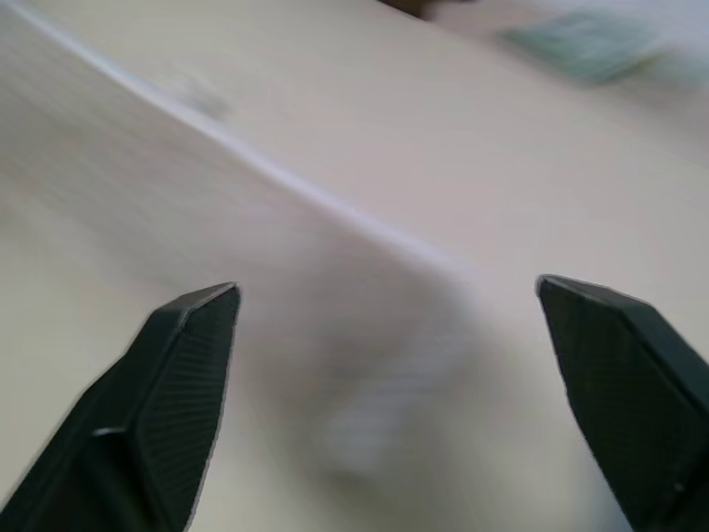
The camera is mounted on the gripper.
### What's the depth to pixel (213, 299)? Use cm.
approximately 8.5 cm

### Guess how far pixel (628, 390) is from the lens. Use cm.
approximately 6.9 cm

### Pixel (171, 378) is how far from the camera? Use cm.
approximately 6.4 cm

